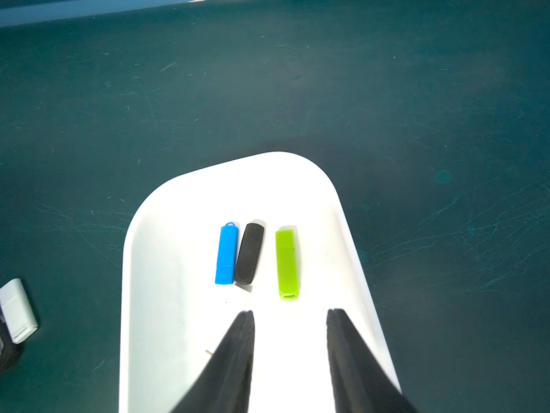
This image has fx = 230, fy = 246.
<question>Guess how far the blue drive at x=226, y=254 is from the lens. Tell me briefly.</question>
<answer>It's roughly 233 millimeters from the lens.</answer>
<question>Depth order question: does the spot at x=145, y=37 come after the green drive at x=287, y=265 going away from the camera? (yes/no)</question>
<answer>Yes</answer>
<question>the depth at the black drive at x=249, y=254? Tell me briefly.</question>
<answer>Looks like 231 millimeters.</answer>
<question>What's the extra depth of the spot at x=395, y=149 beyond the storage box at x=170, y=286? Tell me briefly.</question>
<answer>Estimated 46 millimeters.</answer>
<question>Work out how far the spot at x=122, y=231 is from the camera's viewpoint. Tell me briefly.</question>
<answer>I'd say 264 millimeters.</answer>
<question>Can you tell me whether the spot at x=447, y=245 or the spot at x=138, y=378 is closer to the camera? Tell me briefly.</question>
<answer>It looks like the spot at x=138, y=378 is nearer.</answer>
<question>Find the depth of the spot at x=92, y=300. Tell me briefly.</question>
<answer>I'd estimate 242 millimeters.</answer>
